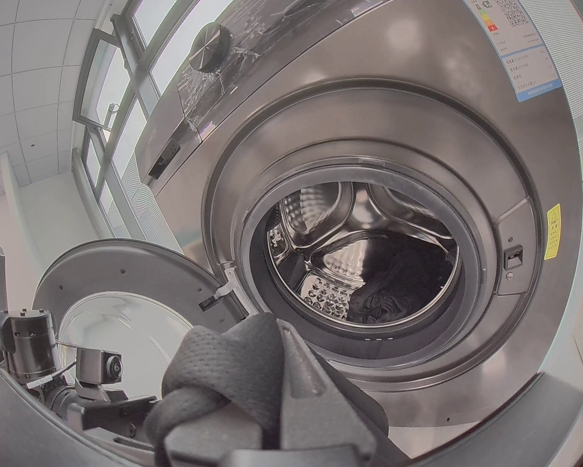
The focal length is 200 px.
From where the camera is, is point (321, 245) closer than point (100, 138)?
Yes

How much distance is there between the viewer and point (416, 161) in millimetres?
151

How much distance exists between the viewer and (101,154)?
1840 millimetres

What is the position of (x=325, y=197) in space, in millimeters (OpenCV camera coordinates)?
(88, -92, 507)

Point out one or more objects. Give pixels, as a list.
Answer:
- cloth (218,375)

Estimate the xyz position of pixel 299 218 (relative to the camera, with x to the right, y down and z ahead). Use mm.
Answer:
(24, -43, 570)

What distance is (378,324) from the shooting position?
1.124 ft

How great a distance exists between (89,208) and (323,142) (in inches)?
160.06

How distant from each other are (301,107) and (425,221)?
0.410 m

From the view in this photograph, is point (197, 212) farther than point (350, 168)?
Yes

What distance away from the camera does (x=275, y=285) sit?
14.33 inches

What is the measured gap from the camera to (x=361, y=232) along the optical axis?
0.500m

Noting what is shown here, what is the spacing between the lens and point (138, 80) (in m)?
1.009

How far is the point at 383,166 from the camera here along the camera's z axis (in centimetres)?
16.0

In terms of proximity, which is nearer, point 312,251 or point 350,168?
point 350,168

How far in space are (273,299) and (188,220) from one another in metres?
0.203

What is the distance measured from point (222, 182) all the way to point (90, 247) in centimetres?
24.8

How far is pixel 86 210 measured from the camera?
2317 mm
